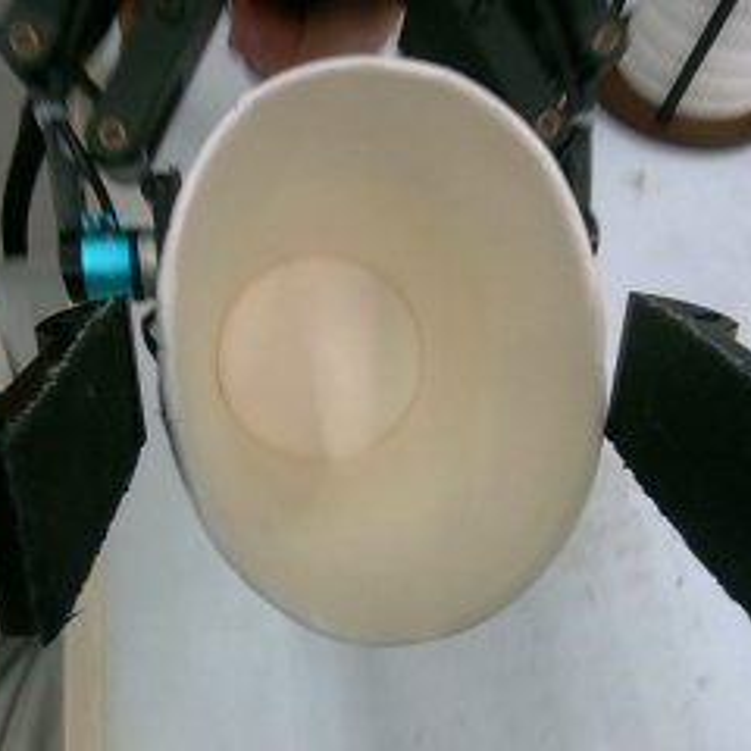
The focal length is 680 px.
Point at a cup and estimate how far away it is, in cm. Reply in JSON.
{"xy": [380, 361], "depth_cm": 15.0}
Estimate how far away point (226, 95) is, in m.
0.357
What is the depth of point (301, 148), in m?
0.108
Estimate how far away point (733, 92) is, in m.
0.330
